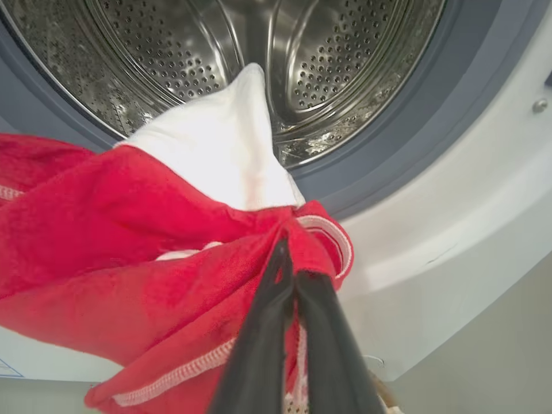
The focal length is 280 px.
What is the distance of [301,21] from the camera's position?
426mm

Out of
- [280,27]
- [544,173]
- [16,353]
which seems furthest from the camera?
[280,27]

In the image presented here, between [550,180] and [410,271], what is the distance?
126 millimetres

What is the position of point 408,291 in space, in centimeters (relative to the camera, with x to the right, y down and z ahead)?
(12.7, 8.1, 25.3)

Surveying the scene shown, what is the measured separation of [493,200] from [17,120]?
1.172 feet

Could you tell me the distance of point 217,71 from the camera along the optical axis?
0.461m

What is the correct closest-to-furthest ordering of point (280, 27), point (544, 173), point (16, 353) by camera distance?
point (544, 173) < point (16, 353) < point (280, 27)

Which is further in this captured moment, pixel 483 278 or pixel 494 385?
pixel 494 385

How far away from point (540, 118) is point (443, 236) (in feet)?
0.347

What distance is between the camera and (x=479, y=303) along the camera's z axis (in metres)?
0.237

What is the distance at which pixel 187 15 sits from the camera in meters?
0.428

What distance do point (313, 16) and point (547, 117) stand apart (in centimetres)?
36.7

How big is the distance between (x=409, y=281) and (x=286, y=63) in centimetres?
38.3

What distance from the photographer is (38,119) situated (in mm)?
222

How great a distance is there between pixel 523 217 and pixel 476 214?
0.034m

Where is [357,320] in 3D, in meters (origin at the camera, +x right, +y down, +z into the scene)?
(0.087, 0.121, 0.284)

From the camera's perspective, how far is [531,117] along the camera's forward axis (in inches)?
6.08

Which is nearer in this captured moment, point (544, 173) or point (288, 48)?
point (544, 173)

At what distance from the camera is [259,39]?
447 millimetres

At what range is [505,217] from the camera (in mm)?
199

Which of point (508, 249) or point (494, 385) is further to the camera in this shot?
point (494, 385)

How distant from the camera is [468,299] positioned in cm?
23.9

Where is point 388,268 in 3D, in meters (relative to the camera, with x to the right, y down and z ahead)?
(0.105, 0.058, 0.251)
